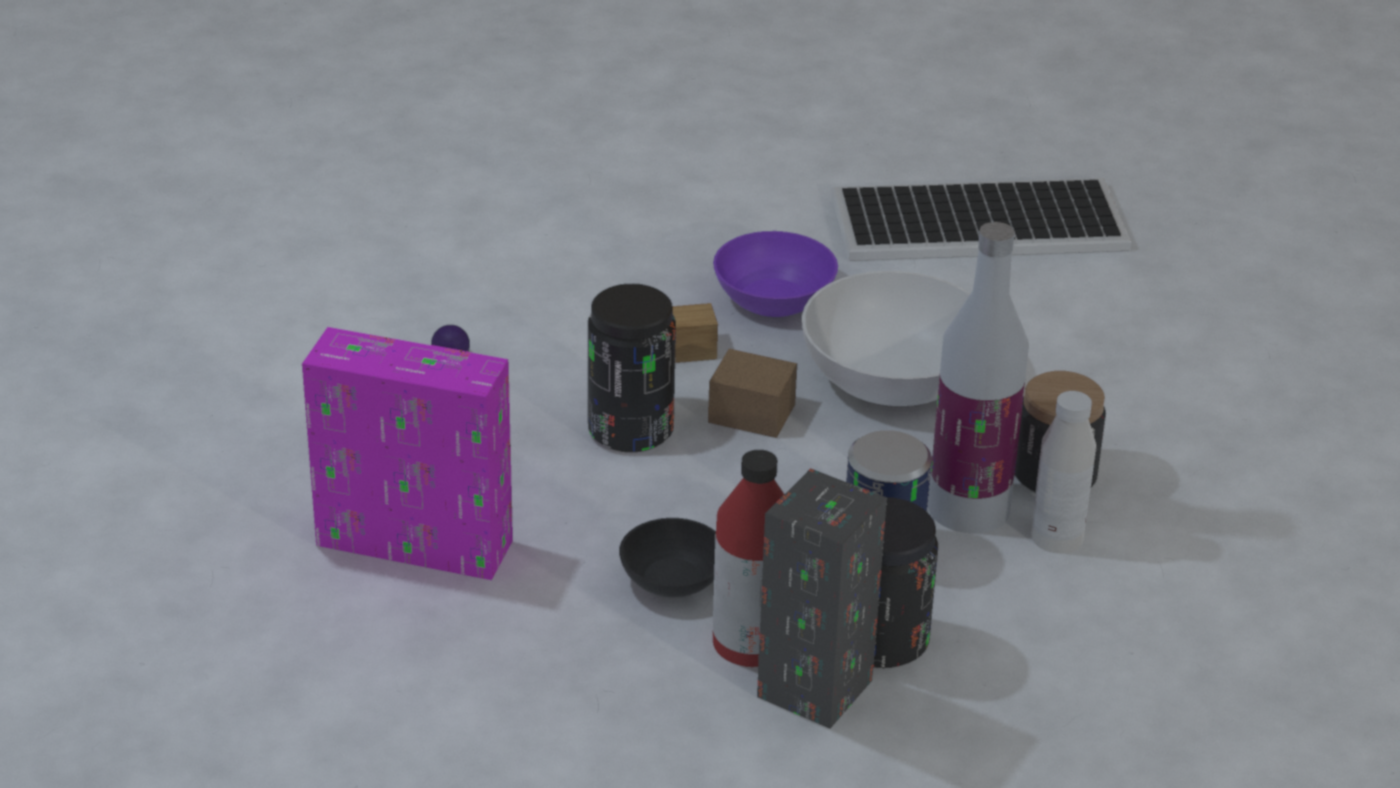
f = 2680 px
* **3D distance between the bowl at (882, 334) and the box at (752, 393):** 0.21 metres.
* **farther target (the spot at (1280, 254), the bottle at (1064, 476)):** The spot at (1280, 254).
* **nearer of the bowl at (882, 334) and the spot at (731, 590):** The spot at (731, 590).
